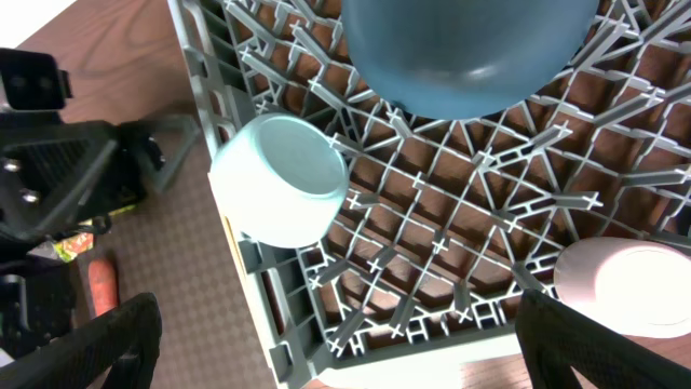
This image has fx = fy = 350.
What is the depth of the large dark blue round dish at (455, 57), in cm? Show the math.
Real size ≈ 16.4 cm
Edge pixels: (351, 59), (569, 59)
Size in pixels = 569 - 351 = 218 px
Depth = focal length · real size / size in pixels = 350 · 16.4 / 218 = 26.3 cm
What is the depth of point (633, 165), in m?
0.294
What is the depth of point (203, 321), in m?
0.432
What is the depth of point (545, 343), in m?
0.078
